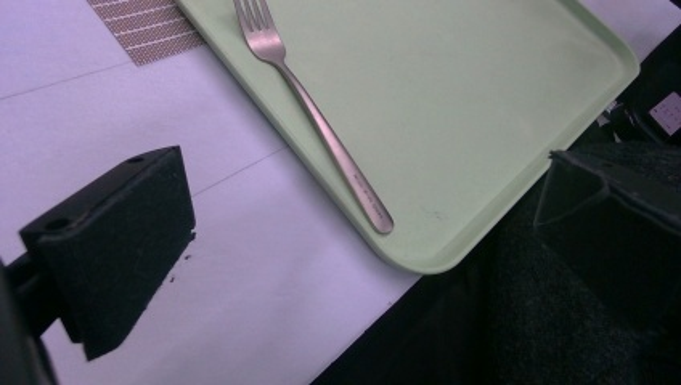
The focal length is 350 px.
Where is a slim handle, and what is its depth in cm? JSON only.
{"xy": [376, 212], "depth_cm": 20.1}
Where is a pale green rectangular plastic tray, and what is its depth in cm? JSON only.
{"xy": [456, 85], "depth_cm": 27.1}
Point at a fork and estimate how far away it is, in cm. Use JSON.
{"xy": [264, 39], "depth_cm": 23.4}
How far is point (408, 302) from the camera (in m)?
0.215
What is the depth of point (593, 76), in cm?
33.6
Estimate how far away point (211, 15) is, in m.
0.230
